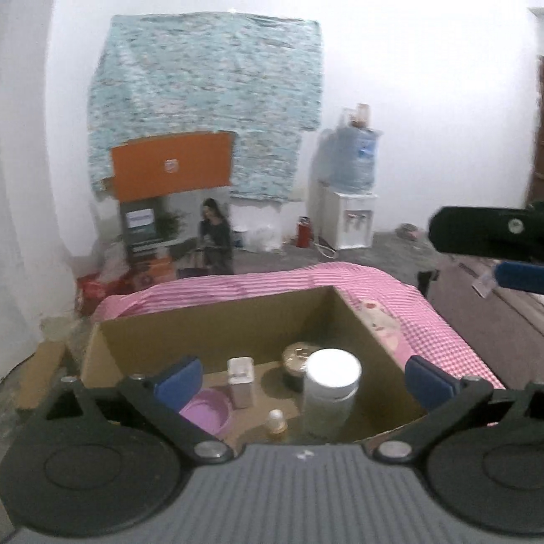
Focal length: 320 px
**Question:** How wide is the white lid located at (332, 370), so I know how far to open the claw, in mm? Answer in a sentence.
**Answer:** The true width of the white lid located at (332, 370) is 50 millimetres.

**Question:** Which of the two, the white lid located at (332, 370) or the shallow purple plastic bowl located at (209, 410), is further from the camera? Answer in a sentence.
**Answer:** Of the two, the white lid located at (332, 370) and the shallow purple plastic bowl located at (209, 410), the farther is the shallow purple plastic bowl.

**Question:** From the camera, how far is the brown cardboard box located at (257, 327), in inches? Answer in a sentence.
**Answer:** Looking through the camera, the brown cardboard box located at (257, 327) is about 15.3 inches away.

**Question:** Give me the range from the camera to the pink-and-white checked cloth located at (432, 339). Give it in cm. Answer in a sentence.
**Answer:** Measured from the camera, the pink-and-white checked cloth located at (432, 339) is 47.5 centimetres away.

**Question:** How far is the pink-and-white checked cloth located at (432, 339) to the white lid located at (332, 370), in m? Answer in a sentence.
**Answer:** From the pink-and-white checked cloth located at (432, 339) to the white lid located at (332, 370) it is 0.265 metres.

